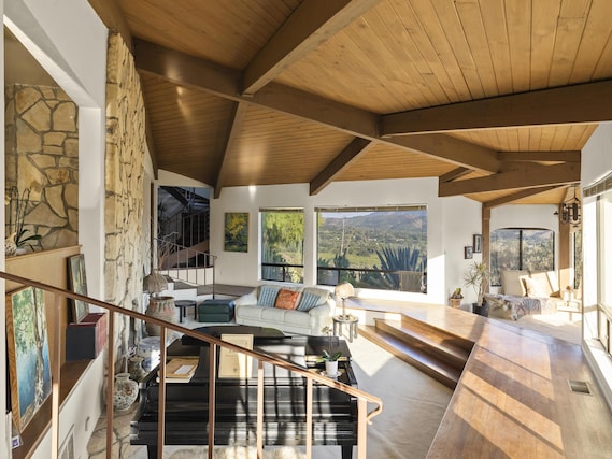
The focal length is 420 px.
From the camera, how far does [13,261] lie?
2087 mm

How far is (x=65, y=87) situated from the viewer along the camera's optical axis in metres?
2.71

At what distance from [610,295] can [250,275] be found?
25.3 feet

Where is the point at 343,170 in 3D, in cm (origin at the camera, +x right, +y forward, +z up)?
(70, 781, 110)

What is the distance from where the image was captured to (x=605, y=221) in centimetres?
448

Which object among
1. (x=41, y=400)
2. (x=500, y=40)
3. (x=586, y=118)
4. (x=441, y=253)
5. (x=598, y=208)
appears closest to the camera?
(x=41, y=400)

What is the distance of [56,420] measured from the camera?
157 cm

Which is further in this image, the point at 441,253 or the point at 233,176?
the point at 233,176

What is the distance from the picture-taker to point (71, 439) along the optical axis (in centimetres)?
254

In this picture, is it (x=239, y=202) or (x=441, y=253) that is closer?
(x=441, y=253)

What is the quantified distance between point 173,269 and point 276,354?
706 cm

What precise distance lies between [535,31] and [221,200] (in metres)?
9.10

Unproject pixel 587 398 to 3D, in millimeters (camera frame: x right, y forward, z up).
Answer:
(2605, 3920, -1562)

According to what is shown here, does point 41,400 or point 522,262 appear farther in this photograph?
point 522,262

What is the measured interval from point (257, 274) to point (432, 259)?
4.28 m

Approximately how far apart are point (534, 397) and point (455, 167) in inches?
188

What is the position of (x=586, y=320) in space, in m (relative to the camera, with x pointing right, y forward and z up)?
(3.40, 5.14, -1.11)

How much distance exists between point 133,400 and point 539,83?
4.24 metres

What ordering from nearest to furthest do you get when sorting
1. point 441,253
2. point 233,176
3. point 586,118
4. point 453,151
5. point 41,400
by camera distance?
point 41,400 < point 586,118 < point 453,151 < point 441,253 < point 233,176

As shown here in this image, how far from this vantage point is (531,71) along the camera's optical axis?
3.18 metres

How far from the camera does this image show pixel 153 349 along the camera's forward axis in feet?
13.7

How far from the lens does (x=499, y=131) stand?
5.17 meters

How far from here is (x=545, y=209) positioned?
10.6 metres
